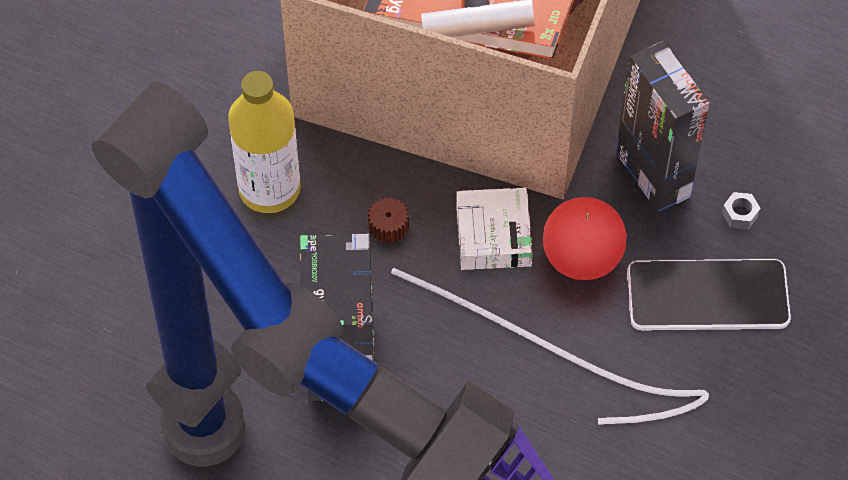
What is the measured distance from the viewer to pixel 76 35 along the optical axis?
2371 mm

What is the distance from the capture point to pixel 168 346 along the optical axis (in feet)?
6.37

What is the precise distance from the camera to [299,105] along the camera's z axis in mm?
2295

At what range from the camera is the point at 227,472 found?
83.37 inches

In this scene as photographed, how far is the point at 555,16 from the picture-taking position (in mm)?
2215

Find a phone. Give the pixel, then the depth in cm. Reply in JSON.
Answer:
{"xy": [708, 294], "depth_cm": 220.4}

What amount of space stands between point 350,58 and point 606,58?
27.0cm

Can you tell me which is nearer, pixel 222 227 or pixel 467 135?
pixel 222 227

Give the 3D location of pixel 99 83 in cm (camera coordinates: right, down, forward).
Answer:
(-34.4, -16.6, 234.1)

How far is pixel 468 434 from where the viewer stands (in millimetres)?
1692

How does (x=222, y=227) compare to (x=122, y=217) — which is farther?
(x=122, y=217)

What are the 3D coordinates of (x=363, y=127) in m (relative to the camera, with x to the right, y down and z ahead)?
(-0.063, -0.116, 2.287)

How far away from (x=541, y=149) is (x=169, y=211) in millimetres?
616

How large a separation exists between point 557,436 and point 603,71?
390mm

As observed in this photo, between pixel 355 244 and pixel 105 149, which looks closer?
pixel 105 149

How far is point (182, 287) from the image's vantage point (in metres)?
1.84

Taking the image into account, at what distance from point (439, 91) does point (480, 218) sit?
5.48 inches

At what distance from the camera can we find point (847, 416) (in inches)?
84.50
